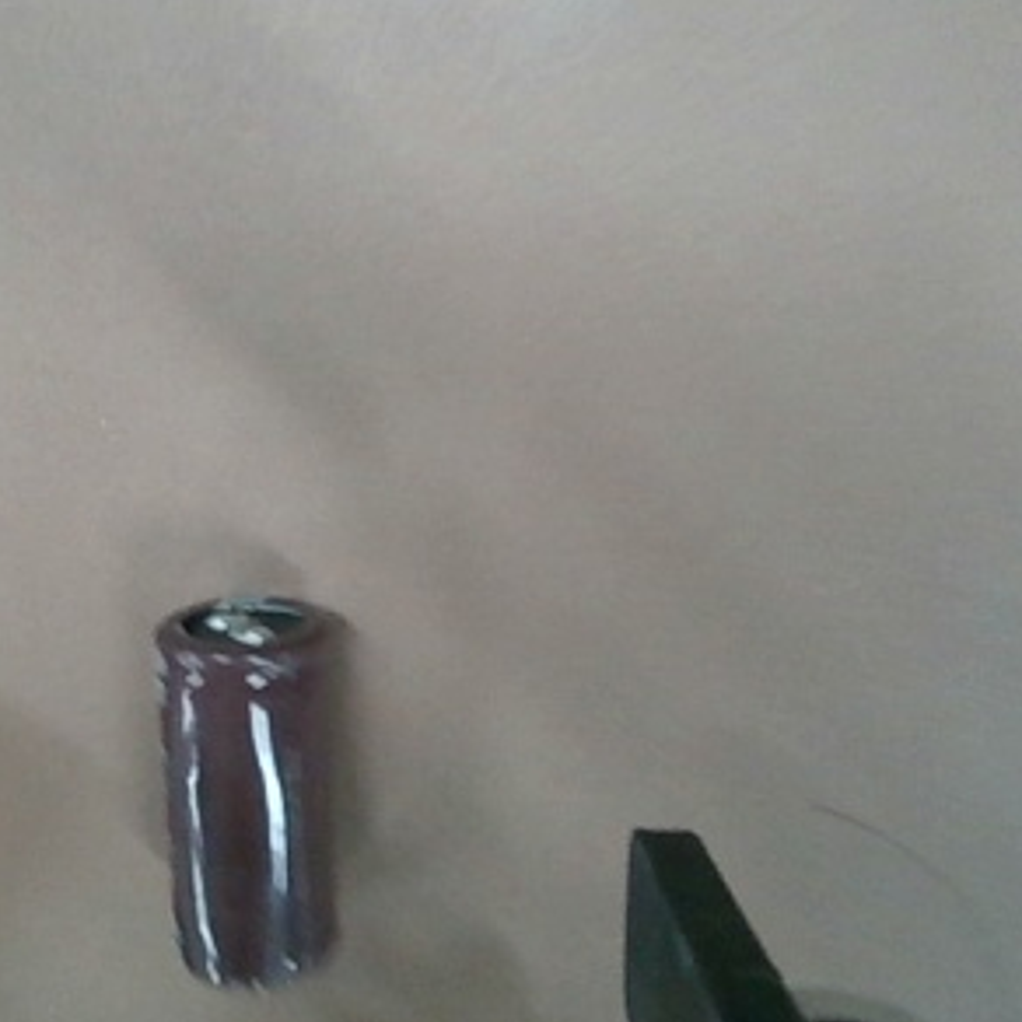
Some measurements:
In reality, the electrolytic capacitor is 2.9 cm wide.
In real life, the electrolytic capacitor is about 6.6 cm long.
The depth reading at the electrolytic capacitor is 22.9 cm.
